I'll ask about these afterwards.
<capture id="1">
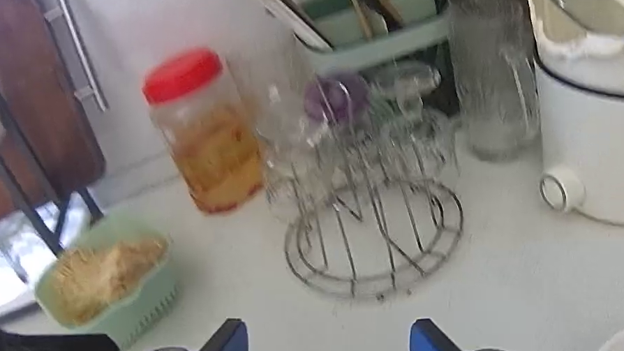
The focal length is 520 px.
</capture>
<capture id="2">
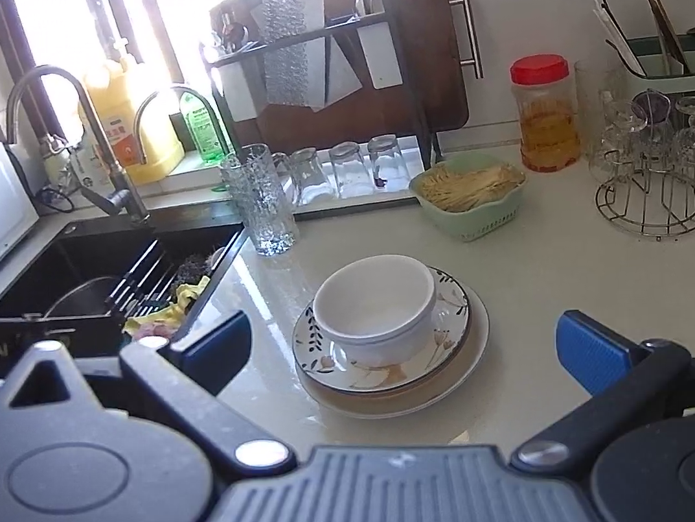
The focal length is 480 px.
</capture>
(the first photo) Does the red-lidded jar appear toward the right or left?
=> left
